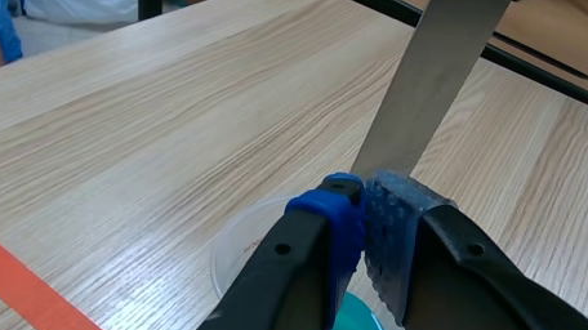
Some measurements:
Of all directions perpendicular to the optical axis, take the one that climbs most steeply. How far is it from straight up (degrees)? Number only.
39
